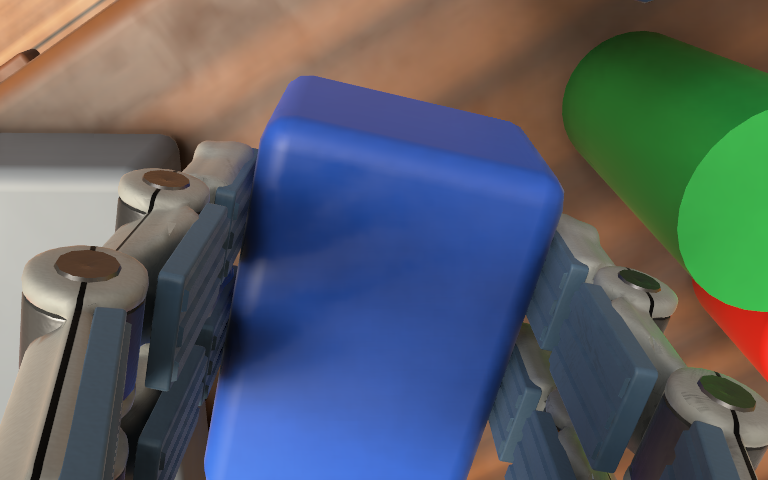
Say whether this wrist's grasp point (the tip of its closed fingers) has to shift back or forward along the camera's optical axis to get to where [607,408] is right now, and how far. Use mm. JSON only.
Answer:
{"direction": "back", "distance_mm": 40}

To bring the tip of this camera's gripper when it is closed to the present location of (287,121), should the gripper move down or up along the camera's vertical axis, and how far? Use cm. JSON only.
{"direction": "up", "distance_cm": 3.7}

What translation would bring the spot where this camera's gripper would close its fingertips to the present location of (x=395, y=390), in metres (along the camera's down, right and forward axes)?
(0.016, 0.003, 0.004)

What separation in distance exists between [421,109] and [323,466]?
8.2 centimetres

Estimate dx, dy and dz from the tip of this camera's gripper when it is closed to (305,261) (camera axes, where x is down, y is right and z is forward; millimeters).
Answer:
(-12, -14, -8)

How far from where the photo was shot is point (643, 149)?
22.0 centimetres

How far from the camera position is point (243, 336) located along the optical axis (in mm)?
147

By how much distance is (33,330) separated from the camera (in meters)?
0.09

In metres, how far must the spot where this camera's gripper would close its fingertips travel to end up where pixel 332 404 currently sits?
0.02

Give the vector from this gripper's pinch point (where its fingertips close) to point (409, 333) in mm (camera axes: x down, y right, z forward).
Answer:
(3, 6, -1)

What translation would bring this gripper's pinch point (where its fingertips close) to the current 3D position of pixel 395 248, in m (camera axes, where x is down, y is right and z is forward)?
(-0.014, 0.003, -0.009)

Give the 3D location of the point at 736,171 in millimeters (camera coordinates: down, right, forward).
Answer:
(-18, 91, 188)

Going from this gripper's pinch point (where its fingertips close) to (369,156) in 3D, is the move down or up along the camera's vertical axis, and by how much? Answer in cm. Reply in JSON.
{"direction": "up", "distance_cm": 3.1}

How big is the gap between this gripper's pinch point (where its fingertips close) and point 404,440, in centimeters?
3.0

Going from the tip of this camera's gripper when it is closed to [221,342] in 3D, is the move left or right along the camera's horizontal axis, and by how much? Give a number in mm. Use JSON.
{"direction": "left", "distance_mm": 32}

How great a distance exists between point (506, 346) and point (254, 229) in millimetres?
56

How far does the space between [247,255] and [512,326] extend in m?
0.06

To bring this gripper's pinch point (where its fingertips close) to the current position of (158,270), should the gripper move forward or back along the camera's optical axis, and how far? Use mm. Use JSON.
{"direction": "back", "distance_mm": 40}

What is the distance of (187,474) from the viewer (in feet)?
1.07

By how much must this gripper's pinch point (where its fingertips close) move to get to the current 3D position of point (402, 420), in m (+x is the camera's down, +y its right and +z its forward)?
(0.023, 0.005, 0.007)
